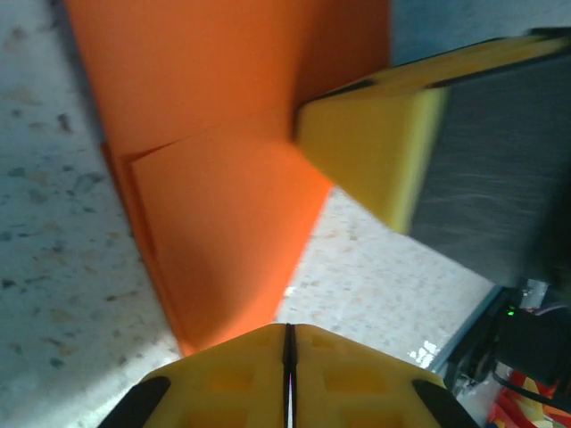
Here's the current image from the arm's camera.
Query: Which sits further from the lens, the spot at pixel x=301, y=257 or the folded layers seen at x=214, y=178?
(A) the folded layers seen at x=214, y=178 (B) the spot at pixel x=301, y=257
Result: (B)
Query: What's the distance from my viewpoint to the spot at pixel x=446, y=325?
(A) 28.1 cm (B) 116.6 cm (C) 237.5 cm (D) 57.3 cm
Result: (A)
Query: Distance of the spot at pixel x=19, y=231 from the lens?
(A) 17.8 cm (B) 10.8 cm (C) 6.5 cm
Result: (C)
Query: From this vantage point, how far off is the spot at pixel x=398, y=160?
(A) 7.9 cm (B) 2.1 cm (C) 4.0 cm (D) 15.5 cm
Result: (A)
